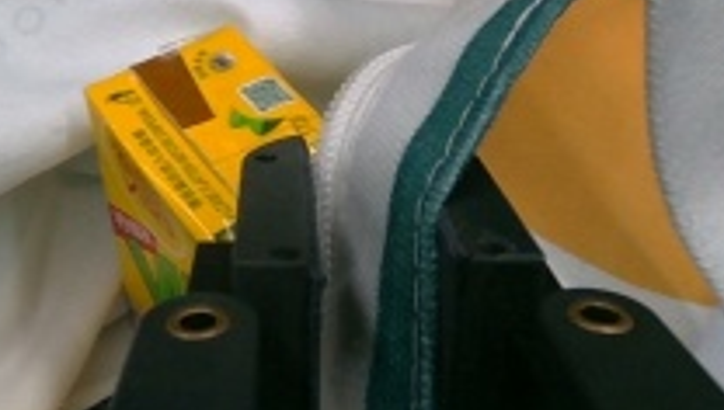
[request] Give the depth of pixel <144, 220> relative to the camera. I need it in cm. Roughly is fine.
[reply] Estimated at 17 centimeters.
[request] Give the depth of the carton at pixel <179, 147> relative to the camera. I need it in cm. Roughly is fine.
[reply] Estimated at 15 centimeters.
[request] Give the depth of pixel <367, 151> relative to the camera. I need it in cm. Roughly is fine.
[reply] Estimated at 10 centimeters.
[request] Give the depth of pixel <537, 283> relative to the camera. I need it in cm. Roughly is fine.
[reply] Estimated at 8 centimeters.
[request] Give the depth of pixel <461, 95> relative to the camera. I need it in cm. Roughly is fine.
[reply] Estimated at 9 centimeters.
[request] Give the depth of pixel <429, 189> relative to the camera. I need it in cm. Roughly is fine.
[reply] Estimated at 9 centimeters.
